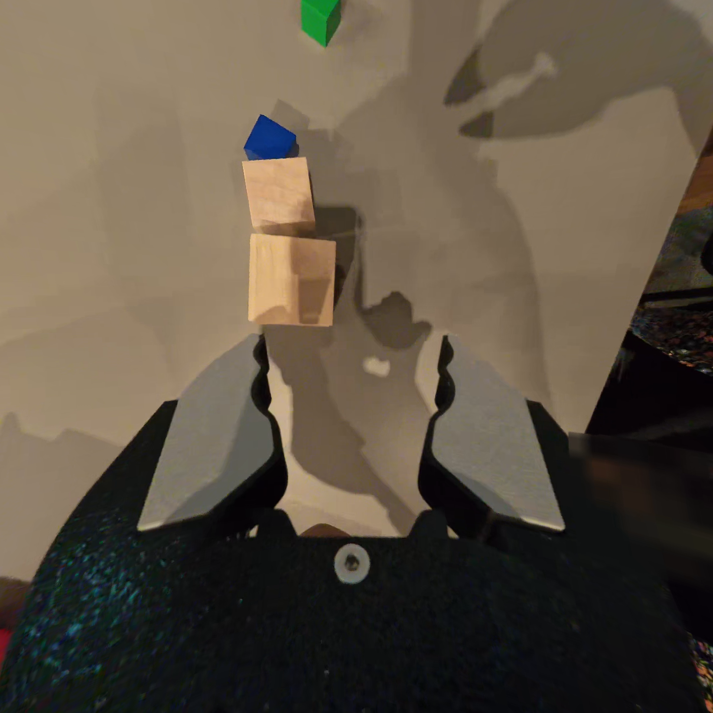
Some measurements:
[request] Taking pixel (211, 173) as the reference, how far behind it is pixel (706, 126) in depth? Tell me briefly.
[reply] by 5.1 cm
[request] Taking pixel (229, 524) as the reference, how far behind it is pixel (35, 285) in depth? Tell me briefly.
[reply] by 13.9 cm
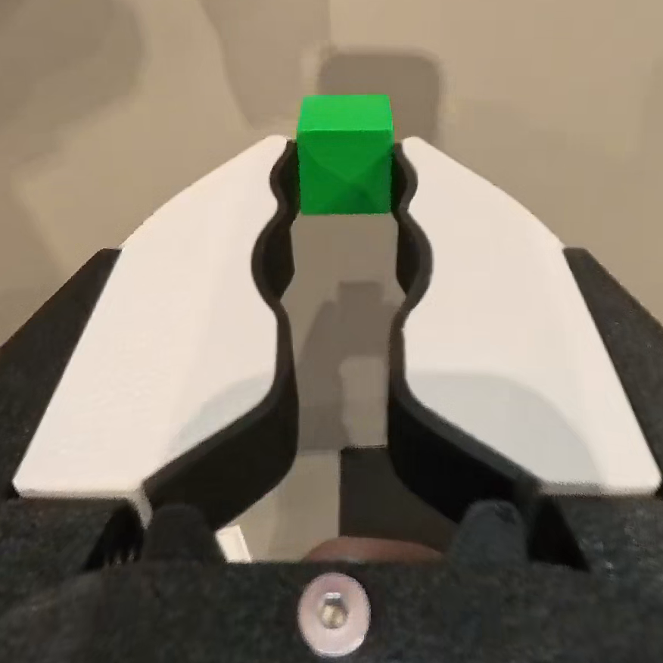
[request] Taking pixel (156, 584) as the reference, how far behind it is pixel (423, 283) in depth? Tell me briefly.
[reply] by 3.0 cm
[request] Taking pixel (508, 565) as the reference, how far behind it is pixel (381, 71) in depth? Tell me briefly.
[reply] by 16.1 cm
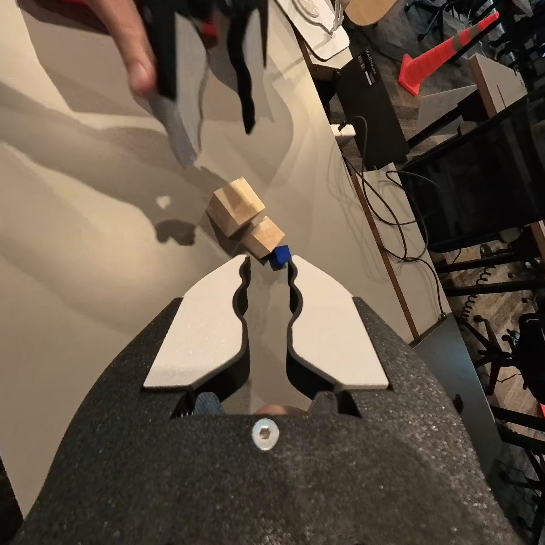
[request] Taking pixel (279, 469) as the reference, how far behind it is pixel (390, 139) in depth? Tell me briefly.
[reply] by 46.5 cm
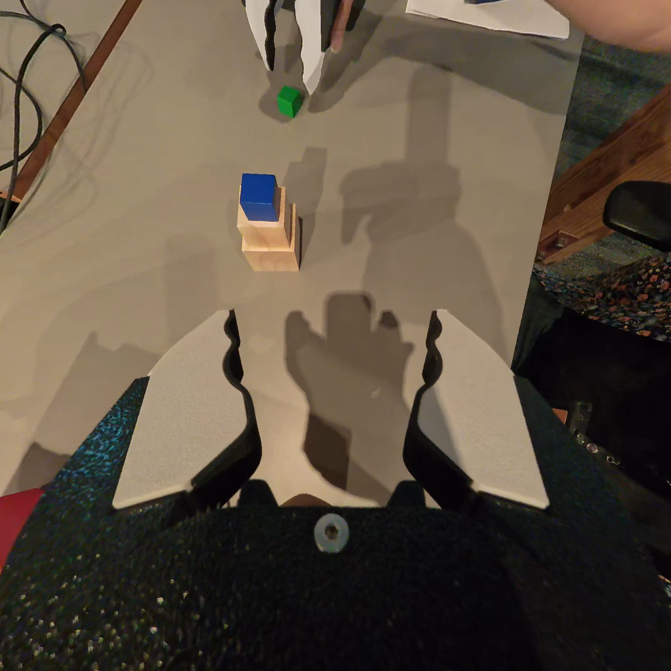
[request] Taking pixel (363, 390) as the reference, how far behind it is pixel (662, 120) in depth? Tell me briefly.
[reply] by 34.4 cm
